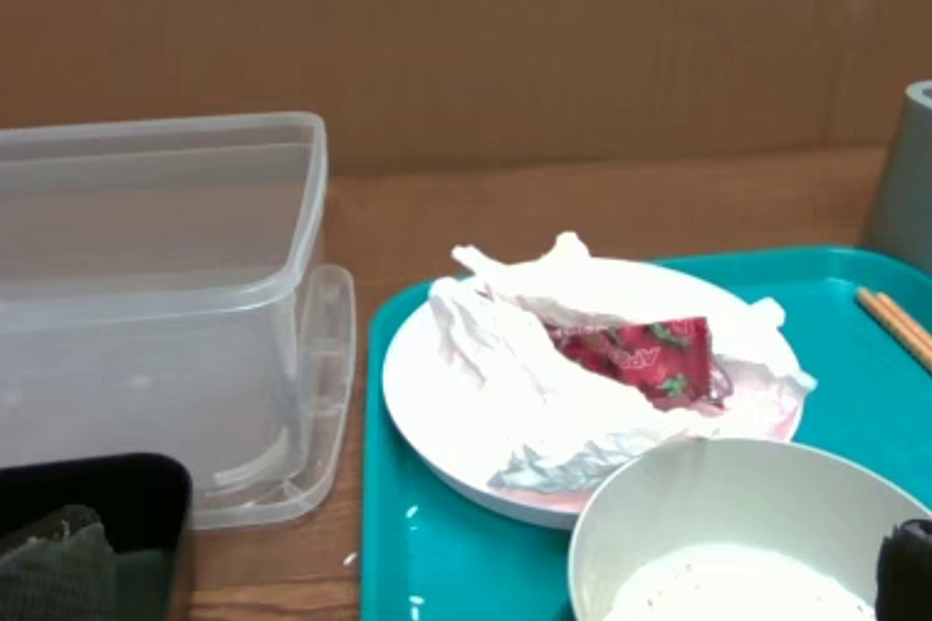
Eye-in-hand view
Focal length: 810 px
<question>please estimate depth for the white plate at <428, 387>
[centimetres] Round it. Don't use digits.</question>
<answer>thirty-seven centimetres</answer>
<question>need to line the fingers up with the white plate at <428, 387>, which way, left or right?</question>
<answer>left</answer>
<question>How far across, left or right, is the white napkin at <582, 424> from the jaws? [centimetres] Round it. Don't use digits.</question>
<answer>three centimetres to the right</answer>
